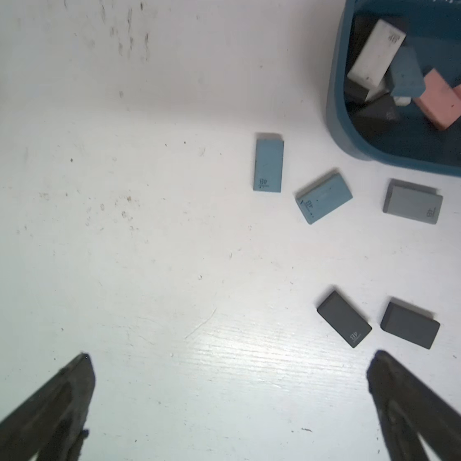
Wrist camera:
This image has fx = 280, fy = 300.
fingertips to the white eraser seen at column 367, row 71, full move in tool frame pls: 107 millimeters to the right / 80 millimeters up / 181 millimeters forward
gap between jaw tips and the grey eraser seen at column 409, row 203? Approximately 224 millimeters
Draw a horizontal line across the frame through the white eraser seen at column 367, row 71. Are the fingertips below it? Yes
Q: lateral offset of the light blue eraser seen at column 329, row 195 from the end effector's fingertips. 86 millimeters to the right
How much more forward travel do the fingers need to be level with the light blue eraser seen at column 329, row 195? Approximately 165 millimeters
